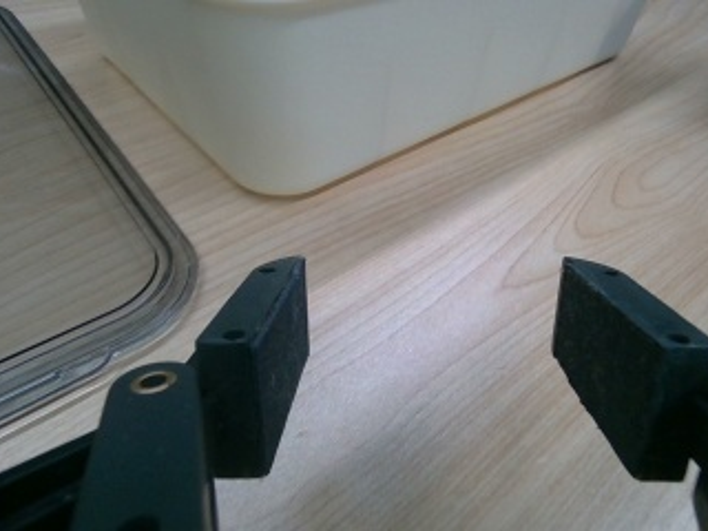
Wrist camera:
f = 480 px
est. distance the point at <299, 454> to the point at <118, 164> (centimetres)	14.4
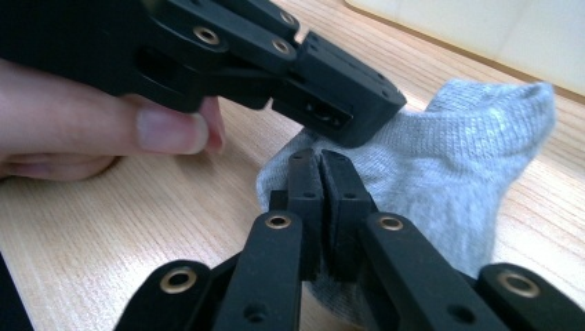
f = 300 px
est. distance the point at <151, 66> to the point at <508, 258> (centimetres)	12.7
